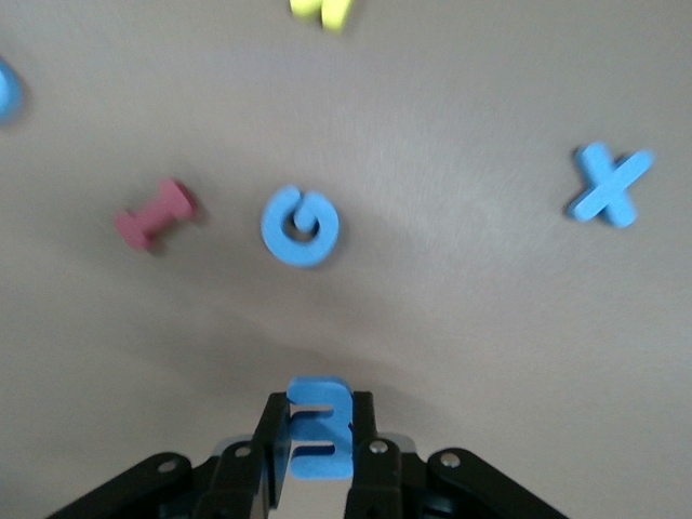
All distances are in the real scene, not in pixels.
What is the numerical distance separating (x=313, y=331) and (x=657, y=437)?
0.547ft

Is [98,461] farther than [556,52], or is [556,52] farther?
[98,461]

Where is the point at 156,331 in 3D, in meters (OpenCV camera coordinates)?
(-0.085, 0.031, 0.183)

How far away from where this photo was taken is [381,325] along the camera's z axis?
0.184m

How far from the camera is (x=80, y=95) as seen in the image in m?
0.171

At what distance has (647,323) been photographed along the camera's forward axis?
0.185m

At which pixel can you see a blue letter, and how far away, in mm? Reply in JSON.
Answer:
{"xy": [319, 438], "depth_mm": 150}

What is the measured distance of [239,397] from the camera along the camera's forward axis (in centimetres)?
18.7

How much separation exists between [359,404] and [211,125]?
125 mm

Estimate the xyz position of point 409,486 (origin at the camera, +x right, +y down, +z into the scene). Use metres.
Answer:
(0.016, 0.058, 0.107)

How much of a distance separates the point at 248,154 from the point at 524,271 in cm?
12.9

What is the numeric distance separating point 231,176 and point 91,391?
0.381ft

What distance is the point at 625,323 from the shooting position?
0.607 feet

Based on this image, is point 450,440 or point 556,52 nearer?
point 556,52

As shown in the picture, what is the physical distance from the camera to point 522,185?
177 millimetres

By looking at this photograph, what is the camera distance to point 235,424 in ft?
0.620

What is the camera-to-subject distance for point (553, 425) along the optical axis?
19.0cm
